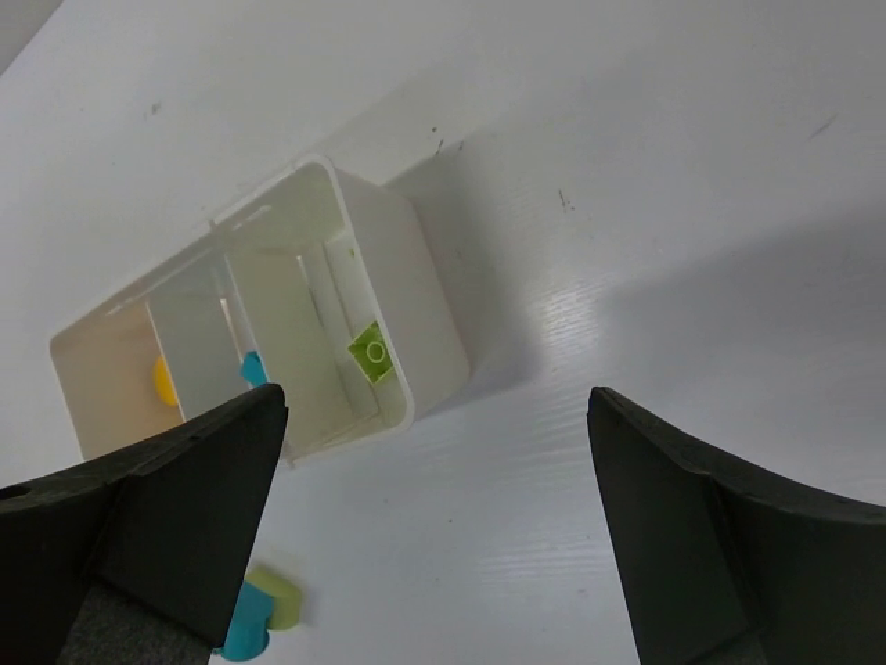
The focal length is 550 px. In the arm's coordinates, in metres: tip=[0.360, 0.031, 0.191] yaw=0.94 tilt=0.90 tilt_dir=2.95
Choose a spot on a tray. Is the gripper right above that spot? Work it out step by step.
Tray: pixel (416, 305)
Spot straight below the gripper: (595, 341)
Gap right in the image: about -0.085 m
Gap up in the image: about 0.020 m
Image right, in the arm's axes = (cos(yaw), sin(yaw)) = (cos(0.94), sin(0.94)) = (0.590, 0.808)
Image up, in the arm's axes = (-sin(yaw), cos(yaw)) = (-0.808, 0.590)
Move = gap right * image right + gap up * image up = -0.085 * (0.590, 0.808) + 0.020 * (-0.808, 0.590) = (-0.066, -0.057) m
New position = tip + move = (0.360, 0.031) + (-0.066, -0.057) = (0.294, -0.026) m
Length of the move = sqrt((-0.066)^2 + (-0.057)^2) = 0.087 m
Lined up (within 0.02 m)? 0.087 >= 0.02, so no
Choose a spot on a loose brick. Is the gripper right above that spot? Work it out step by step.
Loose brick: pixel (265, 610)
Spot straight below the gripper: (595, 341)
Gap right in the image: about -0.234 m
Gap up in the image: about -0.212 m
Image right, in the arm's axes = (cos(yaw), sin(yaw)) = (cos(0.94), sin(0.94)) = (0.590, 0.808)
Image up, in the arm's axes = (-sin(yaw), cos(yaw)) = (-0.808, 0.590)
Move = gap right * image right + gap up * image up = -0.234 * (0.590, 0.808) + (-0.212) * (-0.808, 0.590) = (0.033, -0.314) m
New position = tip + move = (0.360, 0.031) + (0.033, -0.314) = (0.393, -0.283) m
Length of the move = sqrt(0.033^2 + (-0.314)^2) = 0.316 m
Lined up (within 0.02 m)? 0.316 >= 0.02, so no
